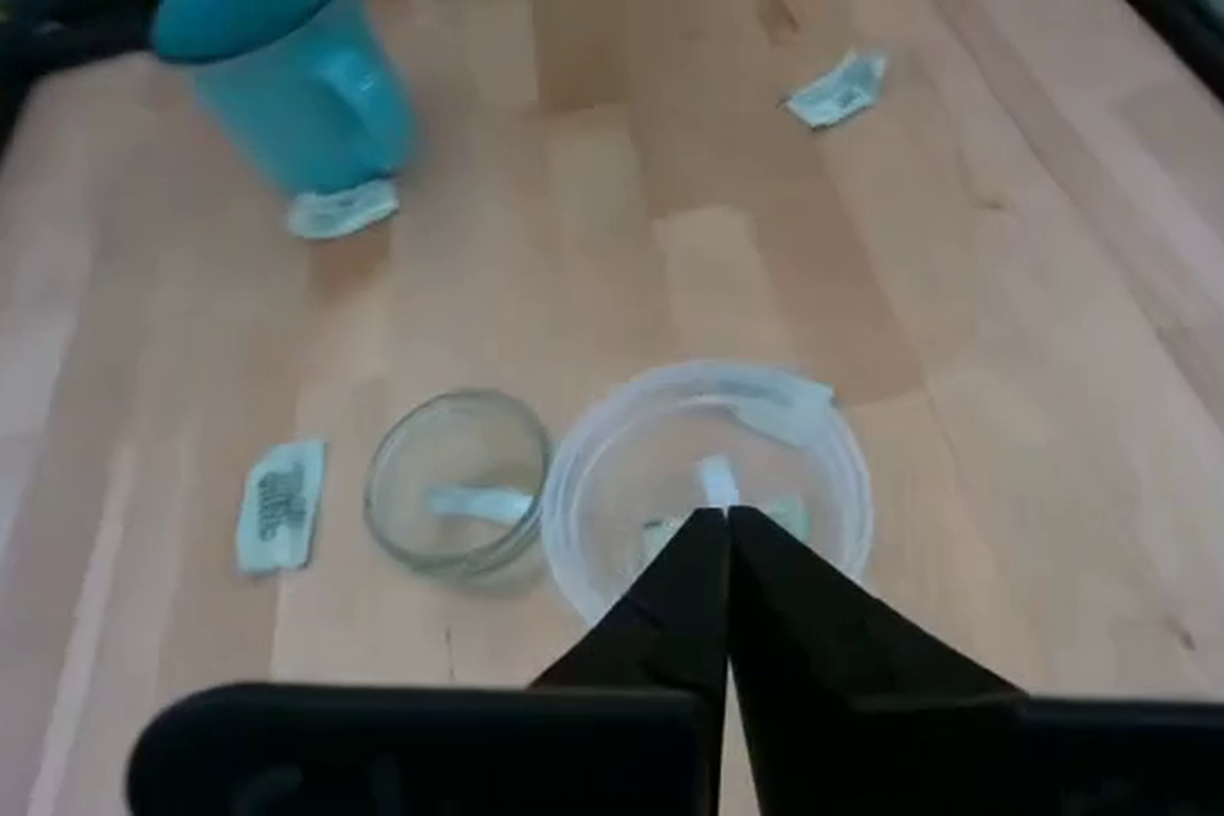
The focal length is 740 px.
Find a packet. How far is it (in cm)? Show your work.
Position in the image: (341, 209)
Opposite edges: (285, 222), (397, 200)
Apparent size = sqrt((397 - 285)**2 + (222 - 200)**2) = 114 px
True size ~ 6.4 cm
Depth = focal length * true size / apparent size = 740 * 6.4 / 114 = 41.5 cm
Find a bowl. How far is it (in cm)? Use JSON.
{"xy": [710, 486], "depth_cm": 29.0}
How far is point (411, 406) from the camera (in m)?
0.342
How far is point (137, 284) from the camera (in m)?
0.416
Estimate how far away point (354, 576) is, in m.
0.302
